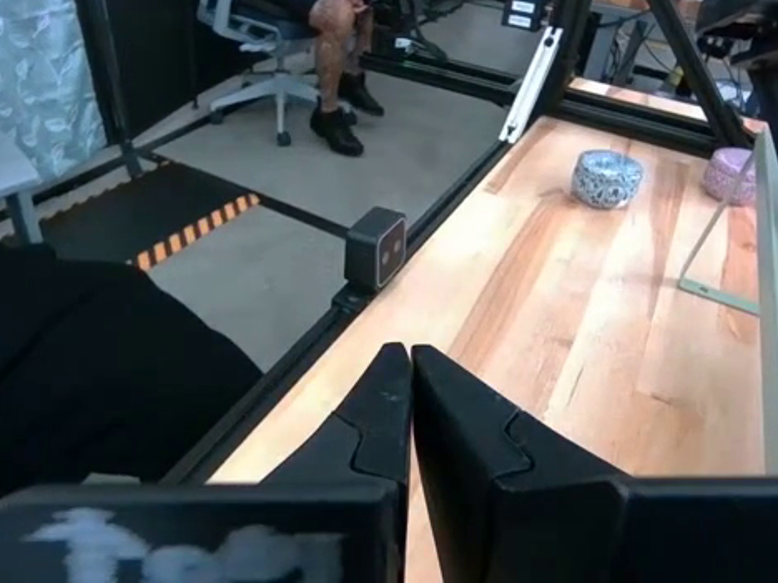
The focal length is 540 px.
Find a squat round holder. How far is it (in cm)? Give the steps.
Position in the image: (609, 173)
Edges: (576, 170), (638, 190)
Size in the image = sqrt((638 - 576)^2 + (190 - 170)^2) = 65 px
Real size ≈ 6.0 cm
Depth = focal length * real size / size in the image = 540 * 6.0 / 65 = 49.8 cm
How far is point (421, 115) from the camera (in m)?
2.716
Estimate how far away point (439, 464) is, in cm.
8.2
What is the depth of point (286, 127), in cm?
252.9
